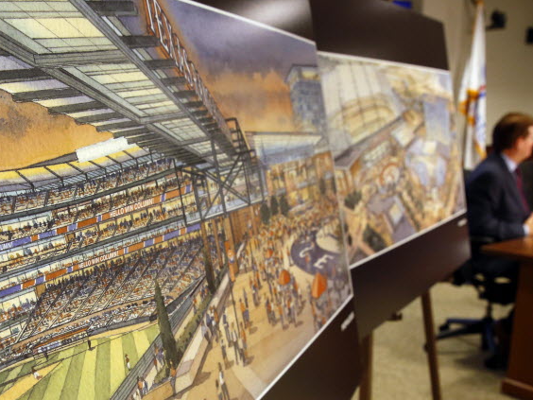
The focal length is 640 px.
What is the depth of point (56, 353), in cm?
83.7
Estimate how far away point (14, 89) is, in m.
0.811
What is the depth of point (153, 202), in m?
0.936
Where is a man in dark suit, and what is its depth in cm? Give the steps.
Location: (502, 211)
Edges: (493, 366), (507, 114)
Size in the image = sqrt((507 - 493)^2 + (366 - 114)^2) = 252 px
Physical size ≈ 120.9 cm
Distance = focal length * physical size / size in the image = 640 * 120.9 / 252 = 307.0 cm
